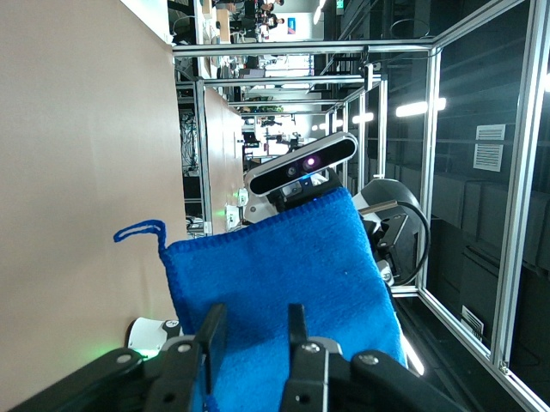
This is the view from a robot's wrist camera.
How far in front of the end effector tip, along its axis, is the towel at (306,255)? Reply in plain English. The approach depth from the fingertips to the towel at (306,255) is about 2.7 cm.
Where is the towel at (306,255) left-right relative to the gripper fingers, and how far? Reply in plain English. Lining my fingers up with the towel at (306,255) takes a sideways move of 2.6 cm to the right.
